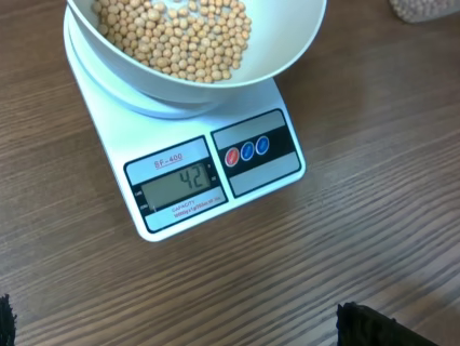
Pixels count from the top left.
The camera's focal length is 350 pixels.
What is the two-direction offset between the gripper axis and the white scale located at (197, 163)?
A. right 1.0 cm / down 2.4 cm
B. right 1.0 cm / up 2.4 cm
A. right 1.0 cm / down 2.4 cm
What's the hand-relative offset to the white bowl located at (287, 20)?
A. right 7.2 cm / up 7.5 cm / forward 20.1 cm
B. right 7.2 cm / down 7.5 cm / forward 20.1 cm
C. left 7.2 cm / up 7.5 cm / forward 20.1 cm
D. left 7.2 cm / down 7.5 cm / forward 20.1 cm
A. right 7.2 cm / up 7.5 cm / forward 20.1 cm
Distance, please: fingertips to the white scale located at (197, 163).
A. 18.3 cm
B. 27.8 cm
A. 18.3 cm
